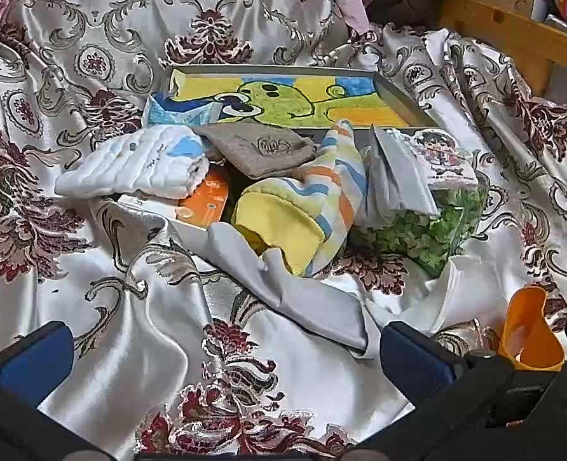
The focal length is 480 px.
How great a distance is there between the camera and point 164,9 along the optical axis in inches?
28.35

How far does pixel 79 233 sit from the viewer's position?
35.9 centimetres

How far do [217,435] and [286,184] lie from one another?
20.8 centimetres

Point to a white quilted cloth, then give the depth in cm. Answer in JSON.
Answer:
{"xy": [135, 168], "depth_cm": 34.5}

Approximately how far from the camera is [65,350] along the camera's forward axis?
124 millimetres

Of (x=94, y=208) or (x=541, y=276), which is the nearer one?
(x=94, y=208)

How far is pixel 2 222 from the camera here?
0.290 metres

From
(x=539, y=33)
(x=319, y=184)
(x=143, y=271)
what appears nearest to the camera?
(x=143, y=271)

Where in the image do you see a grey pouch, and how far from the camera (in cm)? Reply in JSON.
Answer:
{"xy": [262, 149], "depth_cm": 42.8}

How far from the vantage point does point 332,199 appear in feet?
1.218

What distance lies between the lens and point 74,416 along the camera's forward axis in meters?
0.216

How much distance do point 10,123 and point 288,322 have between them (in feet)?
1.140

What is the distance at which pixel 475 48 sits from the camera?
2.411 feet

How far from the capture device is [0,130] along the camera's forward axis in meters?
0.348

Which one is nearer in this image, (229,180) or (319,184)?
(319,184)

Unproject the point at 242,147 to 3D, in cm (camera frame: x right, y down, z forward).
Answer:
(-3.4, -7.0, 40.0)

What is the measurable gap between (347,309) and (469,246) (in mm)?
168

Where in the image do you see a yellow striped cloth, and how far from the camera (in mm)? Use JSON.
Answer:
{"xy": [303, 211], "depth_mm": 360}

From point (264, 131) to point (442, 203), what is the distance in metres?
0.178

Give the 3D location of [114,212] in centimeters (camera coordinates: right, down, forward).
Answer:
(-12.3, -1.3, 33.2)
